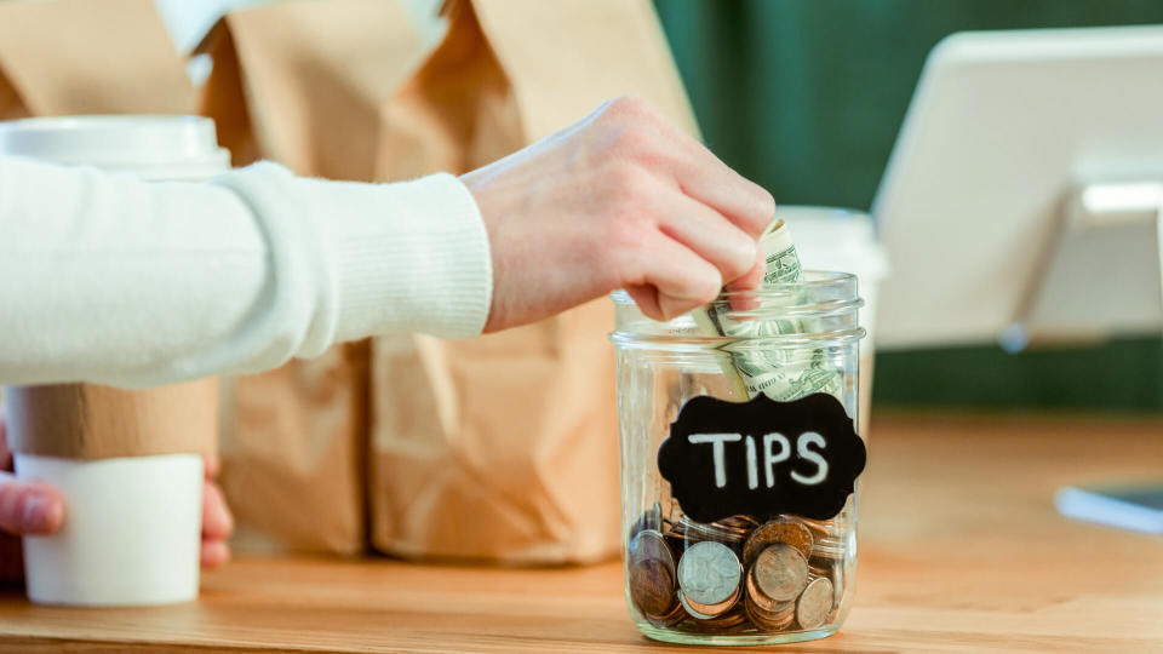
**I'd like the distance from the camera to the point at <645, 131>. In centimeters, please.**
approximately 80.2 centimetres

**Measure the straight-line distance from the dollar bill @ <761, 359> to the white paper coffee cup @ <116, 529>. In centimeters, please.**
approximately 28.7 centimetres

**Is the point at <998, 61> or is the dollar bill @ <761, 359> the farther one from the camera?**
the point at <998, 61>

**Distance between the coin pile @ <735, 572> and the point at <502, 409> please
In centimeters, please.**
approximately 24.3 centimetres

